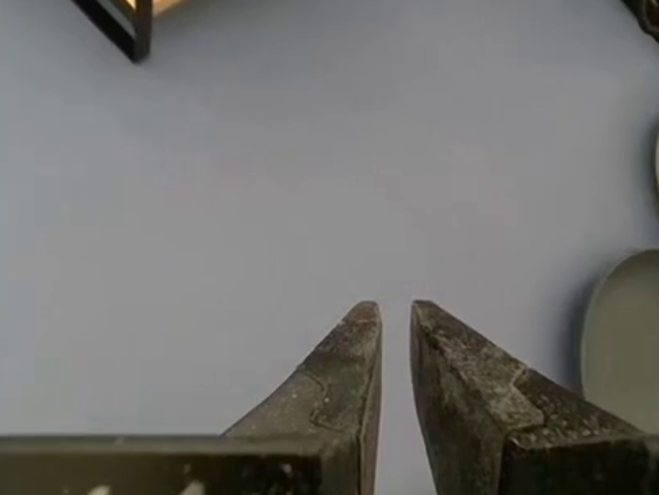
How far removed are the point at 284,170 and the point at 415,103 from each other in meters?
0.112

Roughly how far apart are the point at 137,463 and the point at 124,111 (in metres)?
0.288

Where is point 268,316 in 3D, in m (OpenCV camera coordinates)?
(-0.033, 0.037, 0.288)

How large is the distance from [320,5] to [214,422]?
271 millimetres

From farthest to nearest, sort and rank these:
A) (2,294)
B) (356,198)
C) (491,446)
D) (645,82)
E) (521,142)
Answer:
(645,82) → (521,142) → (356,198) → (2,294) → (491,446)

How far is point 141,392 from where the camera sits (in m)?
0.257

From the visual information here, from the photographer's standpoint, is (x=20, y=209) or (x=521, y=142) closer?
(x=20, y=209)

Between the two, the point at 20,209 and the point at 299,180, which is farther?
the point at 299,180

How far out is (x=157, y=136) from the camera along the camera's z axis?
294 mm

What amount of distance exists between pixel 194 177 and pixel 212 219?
2.6 centimetres

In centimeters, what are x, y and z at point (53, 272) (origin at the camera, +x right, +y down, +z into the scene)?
(-13.2, 1.2, 25.8)

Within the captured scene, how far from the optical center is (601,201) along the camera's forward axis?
402mm

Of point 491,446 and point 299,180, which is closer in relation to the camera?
point 491,446

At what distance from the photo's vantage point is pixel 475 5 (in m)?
0.409

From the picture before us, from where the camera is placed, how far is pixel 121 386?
10.03 inches

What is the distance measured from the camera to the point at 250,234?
0.297 metres

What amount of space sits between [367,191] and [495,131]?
0.121 m

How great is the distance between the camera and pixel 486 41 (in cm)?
40.4

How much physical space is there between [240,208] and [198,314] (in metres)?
0.064

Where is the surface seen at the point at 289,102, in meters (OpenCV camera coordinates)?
(-0.025, -0.090, 0.328)

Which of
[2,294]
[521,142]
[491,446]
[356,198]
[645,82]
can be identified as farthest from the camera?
[645,82]

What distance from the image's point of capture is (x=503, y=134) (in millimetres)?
384

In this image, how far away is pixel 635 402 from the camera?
0.357m
